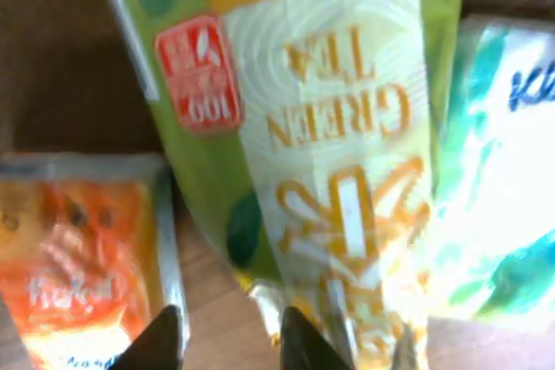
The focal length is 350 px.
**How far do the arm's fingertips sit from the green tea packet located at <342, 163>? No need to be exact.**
0.05 meters.

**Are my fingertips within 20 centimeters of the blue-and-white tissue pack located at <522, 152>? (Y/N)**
Y.

